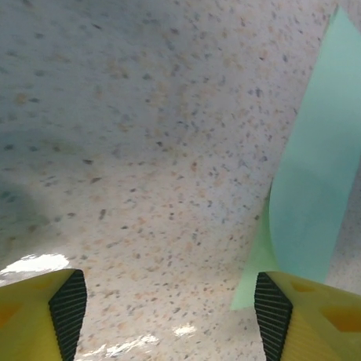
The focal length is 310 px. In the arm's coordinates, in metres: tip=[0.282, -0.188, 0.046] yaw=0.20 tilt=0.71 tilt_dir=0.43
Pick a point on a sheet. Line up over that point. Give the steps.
Sheet: at (323, 189)
Spot straight below the gripper: (109, 235)
Gap right in the image ≈ 0.178 m
Gap up in the image ≈ -0.024 m (measured parallel to the ground, though from here the point appears above the landing spot)
Image right, in the arm's axes = (cos(yaw), sin(yaw)) = (cos(0.20), sin(0.20)) = (0.980, 0.199)
Image up, in the arm's axes = (-sin(yaw), cos(yaw)) = (-0.199, 0.980)
Move = gap right × image right + gap up × image up = 0.178 × (0.980, 0.199) + (-0.024) × (-0.199, 0.980) = (0.179, 0.012) m
New position = tip + move = (0.282, -0.188) + (0.179, 0.012) = (0.461, -0.176) m
Distance to move = √(0.179² + 0.012²) = 0.179 m
Lined up already (within 0.02 m)? 0.179 ≥ 0.02, so no
